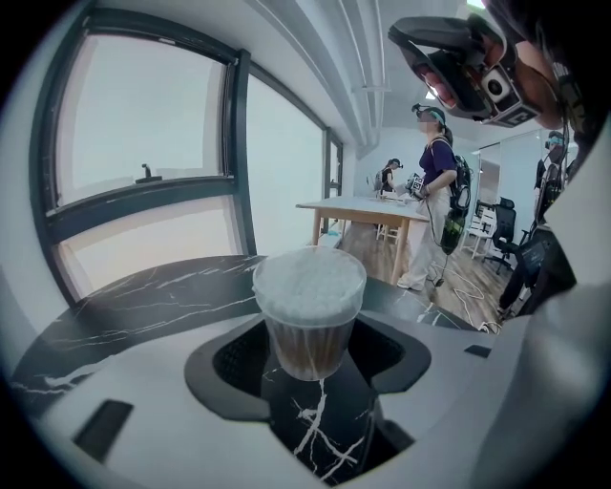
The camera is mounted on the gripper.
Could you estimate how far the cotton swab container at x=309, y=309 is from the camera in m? It's about 0.07 metres away.
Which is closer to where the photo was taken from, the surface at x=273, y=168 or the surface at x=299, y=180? The surface at x=273, y=168 is in front.
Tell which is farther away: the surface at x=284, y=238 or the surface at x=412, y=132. Probably the surface at x=412, y=132.
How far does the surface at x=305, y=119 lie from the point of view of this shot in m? Roughly 1.38 metres.
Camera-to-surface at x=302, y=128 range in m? About 1.36 metres.
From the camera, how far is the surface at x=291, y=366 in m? Roughly 0.09 metres from the viewpoint.
